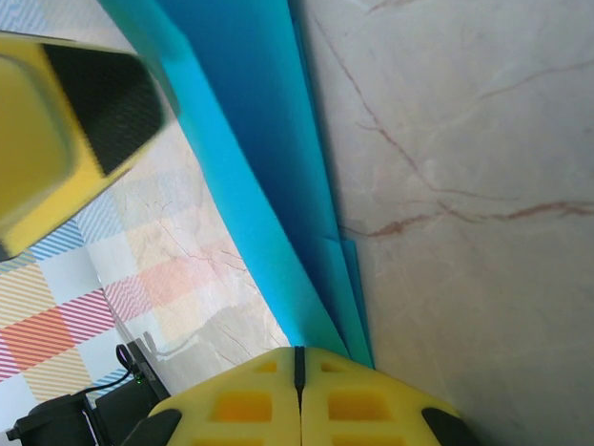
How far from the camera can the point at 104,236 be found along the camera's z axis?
0.36 metres

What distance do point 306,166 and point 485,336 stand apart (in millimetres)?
40

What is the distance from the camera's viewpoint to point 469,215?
0.157ft

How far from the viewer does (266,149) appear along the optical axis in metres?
0.07

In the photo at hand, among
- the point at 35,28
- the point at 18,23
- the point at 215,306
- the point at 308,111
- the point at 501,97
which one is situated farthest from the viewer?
the point at 18,23

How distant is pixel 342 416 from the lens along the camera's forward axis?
0.07 metres

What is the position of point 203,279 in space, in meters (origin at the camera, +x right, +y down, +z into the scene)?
(-0.037, 0.023, 0.150)

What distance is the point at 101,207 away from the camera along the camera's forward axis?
1.025 feet

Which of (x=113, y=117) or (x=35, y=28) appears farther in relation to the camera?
(x=35, y=28)

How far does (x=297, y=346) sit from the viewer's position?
9.7cm

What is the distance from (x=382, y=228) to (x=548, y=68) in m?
0.03

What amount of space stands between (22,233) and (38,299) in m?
0.66

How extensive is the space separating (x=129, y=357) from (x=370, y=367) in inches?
19.66

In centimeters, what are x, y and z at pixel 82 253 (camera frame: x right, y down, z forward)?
(-38.2, 5.4, 66.1)

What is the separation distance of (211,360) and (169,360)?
142 millimetres

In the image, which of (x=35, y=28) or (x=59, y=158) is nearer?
(x=59, y=158)

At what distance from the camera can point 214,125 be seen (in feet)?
0.27

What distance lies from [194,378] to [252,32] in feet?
0.76

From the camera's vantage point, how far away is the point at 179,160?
0.12 meters

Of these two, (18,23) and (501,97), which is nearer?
(501,97)

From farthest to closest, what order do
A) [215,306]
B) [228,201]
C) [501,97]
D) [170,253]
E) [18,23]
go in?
[18,23] → [170,253] → [215,306] → [228,201] → [501,97]

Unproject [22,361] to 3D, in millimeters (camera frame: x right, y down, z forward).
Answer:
(-470, 236, 629)

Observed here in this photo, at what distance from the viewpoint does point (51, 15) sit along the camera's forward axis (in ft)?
0.69
